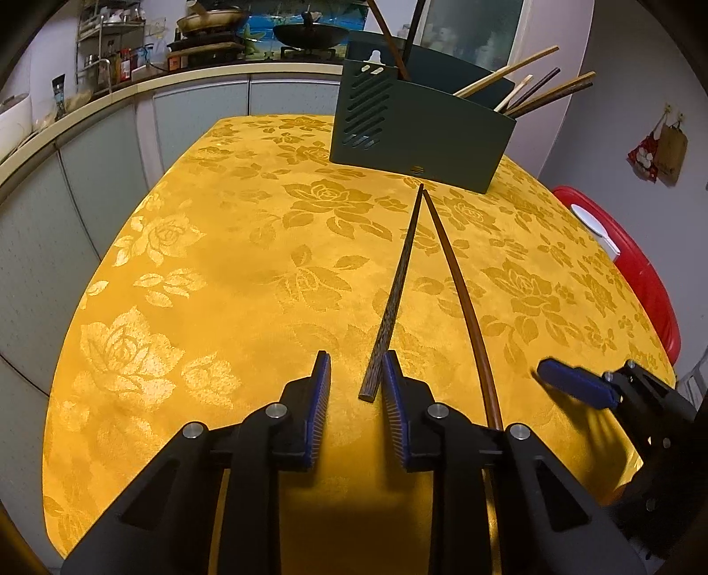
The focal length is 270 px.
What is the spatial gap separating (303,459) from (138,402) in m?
0.099

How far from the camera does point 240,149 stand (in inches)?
11.69

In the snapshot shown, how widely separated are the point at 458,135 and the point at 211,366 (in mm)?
321

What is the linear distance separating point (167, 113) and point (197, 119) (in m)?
0.130

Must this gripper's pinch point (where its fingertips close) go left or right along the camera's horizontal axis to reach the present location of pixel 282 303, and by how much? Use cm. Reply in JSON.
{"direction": "left", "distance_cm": 4.0}

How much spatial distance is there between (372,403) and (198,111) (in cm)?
103.0

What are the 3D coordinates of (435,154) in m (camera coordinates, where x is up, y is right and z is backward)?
(0.163, 0.096, -0.280)

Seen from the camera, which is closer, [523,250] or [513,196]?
[523,250]

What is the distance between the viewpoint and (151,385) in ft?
0.341

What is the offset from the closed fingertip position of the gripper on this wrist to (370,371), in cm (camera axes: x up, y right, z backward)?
(-0.4, 0.9, -0.2)

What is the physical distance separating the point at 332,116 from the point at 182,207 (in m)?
0.395

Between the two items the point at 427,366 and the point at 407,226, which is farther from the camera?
the point at 407,226

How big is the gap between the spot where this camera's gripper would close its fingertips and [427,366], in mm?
41

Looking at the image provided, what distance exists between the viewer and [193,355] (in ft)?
0.396

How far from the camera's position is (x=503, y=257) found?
224 mm

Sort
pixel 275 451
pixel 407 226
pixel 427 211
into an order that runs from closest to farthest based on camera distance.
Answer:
pixel 275 451 < pixel 407 226 < pixel 427 211

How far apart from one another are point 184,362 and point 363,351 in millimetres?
95

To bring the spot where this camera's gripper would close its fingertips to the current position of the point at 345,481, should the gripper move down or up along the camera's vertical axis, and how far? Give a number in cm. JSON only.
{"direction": "down", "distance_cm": 4.4}

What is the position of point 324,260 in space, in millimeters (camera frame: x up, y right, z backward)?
(22, -20, -181)

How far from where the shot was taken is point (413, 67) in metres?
0.229

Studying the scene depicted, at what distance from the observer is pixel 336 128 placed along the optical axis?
0.264 metres

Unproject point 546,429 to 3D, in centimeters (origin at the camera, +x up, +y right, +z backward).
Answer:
(-8.1, 11.6, -11.8)

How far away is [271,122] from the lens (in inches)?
15.62

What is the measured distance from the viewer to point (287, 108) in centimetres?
75.8

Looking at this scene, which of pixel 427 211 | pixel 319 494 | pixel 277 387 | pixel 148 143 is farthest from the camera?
pixel 148 143

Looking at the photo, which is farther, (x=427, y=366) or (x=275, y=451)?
(x=427, y=366)

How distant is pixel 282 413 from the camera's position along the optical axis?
3.00 inches
